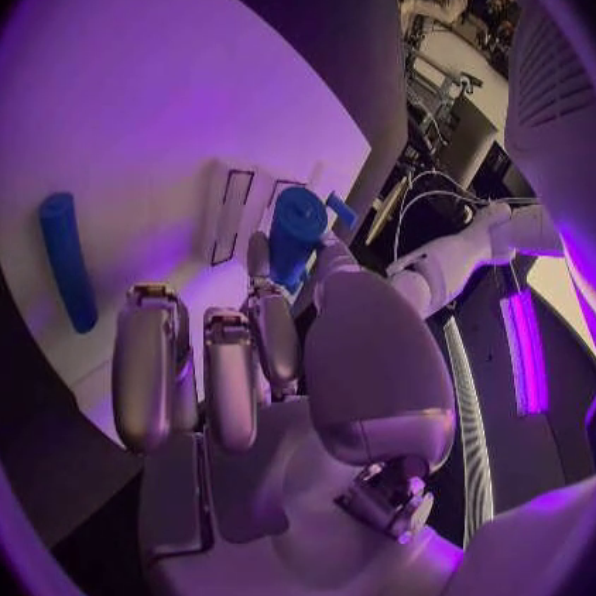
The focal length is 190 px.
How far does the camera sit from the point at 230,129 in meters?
0.084

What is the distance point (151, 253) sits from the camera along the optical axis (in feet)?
0.284

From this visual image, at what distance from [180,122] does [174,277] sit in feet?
0.253

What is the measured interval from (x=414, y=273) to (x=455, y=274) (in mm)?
107

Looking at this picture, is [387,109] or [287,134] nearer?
[287,134]

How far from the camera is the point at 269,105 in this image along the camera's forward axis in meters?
0.092

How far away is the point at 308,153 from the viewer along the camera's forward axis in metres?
0.152

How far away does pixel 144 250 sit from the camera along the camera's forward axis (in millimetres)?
82

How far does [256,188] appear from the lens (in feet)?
0.367

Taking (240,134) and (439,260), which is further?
(439,260)

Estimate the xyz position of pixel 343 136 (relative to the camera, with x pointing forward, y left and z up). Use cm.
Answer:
(18.2, -5.2, 14.7)

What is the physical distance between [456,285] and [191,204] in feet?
1.513

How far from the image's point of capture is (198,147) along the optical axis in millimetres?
76

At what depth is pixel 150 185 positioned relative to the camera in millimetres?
67

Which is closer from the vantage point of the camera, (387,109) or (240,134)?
(240,134)

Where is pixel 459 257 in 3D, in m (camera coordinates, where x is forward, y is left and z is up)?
(0.325, -0.356, 0.068)

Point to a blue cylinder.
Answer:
[294,230]
